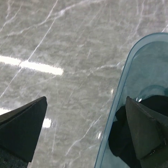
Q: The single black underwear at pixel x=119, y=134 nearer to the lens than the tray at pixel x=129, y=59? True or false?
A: true
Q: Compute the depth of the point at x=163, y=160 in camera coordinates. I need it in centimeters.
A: ~7.2 cm
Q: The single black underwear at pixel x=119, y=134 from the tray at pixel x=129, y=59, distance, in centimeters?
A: ~18.5 cm
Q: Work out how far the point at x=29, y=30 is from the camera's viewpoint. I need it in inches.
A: ~14.3 in
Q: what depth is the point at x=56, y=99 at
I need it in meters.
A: ~0.349 m
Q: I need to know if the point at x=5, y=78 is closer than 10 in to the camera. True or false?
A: false
